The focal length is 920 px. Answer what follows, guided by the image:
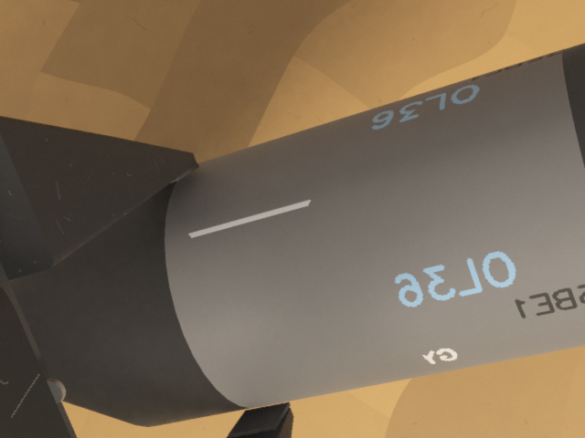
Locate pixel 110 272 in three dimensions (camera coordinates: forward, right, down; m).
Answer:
(0.254, -0.050, 0.015)

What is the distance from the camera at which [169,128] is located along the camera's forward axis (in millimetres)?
367

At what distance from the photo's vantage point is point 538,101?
214 mm

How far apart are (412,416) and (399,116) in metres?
0.161

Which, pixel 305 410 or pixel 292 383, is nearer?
pixel 292 383

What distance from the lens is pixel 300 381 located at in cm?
24.8

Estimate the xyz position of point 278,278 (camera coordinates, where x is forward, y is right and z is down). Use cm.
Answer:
(23.3, -0.4, 1.5)

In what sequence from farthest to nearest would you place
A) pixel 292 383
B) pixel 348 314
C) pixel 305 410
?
pixel 305 410, pixel 292 383, pixel 348 314

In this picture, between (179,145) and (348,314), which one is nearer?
(348,314)

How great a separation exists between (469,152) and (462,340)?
0.047 m

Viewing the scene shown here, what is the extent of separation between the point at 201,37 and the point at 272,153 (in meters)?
0.136

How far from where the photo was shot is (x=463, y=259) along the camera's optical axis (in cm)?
21.5

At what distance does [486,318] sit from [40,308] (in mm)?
129

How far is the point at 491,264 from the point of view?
0.213 m

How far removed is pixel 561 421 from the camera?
357mm

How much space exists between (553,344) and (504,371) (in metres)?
0.134

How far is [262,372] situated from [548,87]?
4.10 inches

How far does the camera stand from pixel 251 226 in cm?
23.7

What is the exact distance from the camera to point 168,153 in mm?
242

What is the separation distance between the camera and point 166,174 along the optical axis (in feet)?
0.778

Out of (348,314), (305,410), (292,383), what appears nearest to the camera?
(348,314)

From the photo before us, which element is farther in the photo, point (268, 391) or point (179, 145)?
point (179, 145)

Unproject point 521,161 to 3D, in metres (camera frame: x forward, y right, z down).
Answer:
(0.210, 0.052, -0.013)
